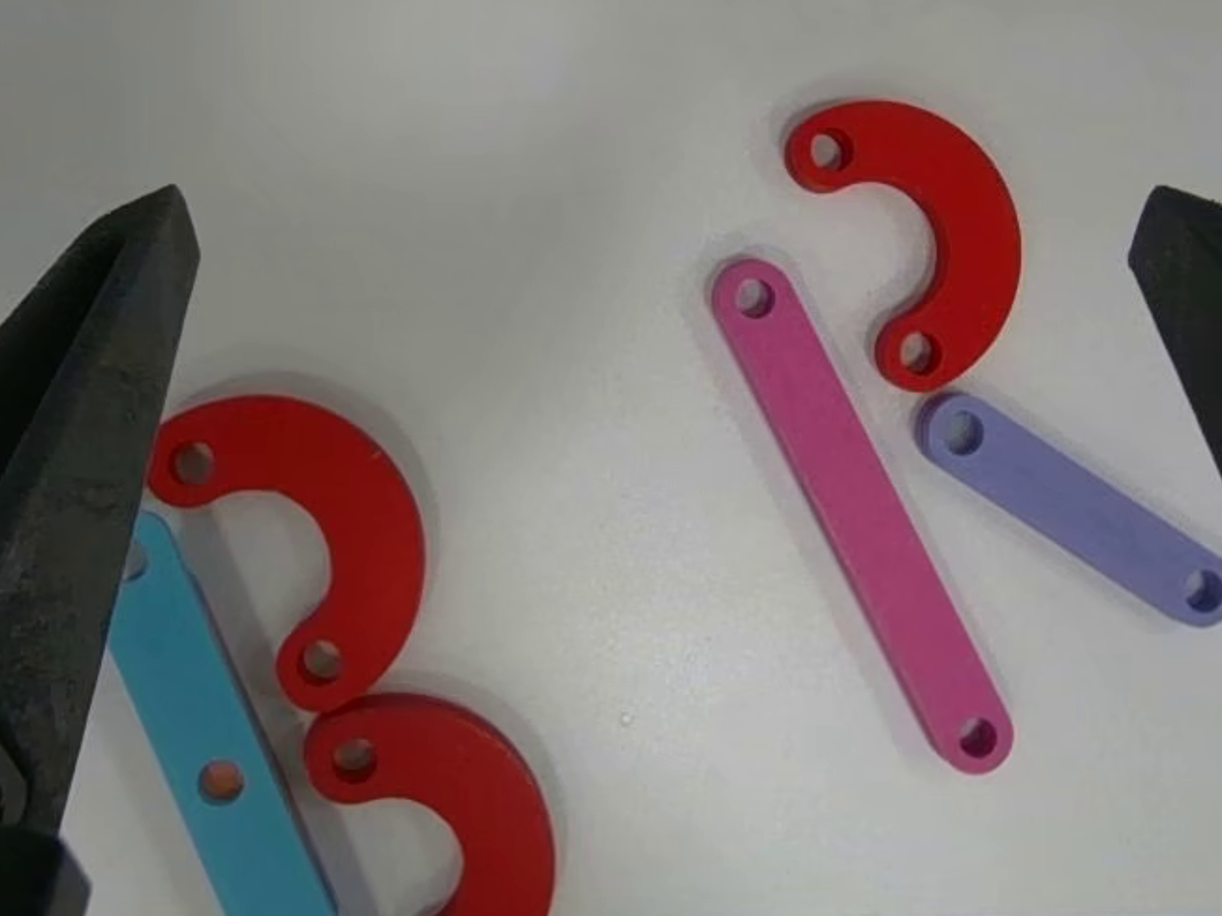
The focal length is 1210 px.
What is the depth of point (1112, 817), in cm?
28.6
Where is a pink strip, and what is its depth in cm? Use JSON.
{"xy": [770, 333], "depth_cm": 27.4}
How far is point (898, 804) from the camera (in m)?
0.279
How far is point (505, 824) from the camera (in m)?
0.261
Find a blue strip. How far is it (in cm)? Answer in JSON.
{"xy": [162, 633], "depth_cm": 25.1}
